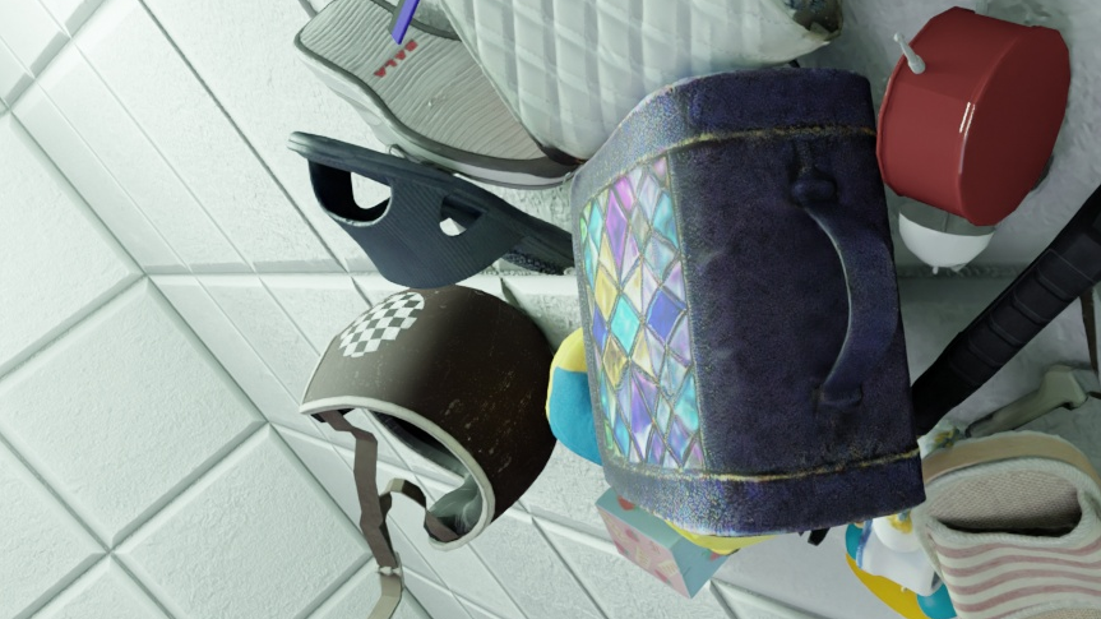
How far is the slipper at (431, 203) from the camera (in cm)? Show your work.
Edge pixels: (311, 184), (573, 264)
Real span across the view ≈ 19.3 cm
Apparent span = √((573 - 311)² + (264 - 184)²) = 274 px
Focal length ≈ 1170 px
Depth = focal length · real span / apparent span = 1170 · 19.3 / 274 = 82.4 cm
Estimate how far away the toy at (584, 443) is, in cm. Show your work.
Edge pixels: (553, 355), (731, 554)
Real span across the view ≈ 19.8 cm
Apparent span = √((731 - 553)² + (554 - 355)²) = 267 px
Depth = focal length · real span / apparent span = 1170 · 19.8 / 267 = 86.8 cm
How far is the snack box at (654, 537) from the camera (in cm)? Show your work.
Edge pixels: (596, 501), (716, 572)
Real span across the view ≈ 12.2 cm
Apparent span = √((716 - 596)² + (572 - 501)²) = 139 px
Depth = focal length · real span / apparent span = 1170 · 12.2 / 139 = 102.7 cm
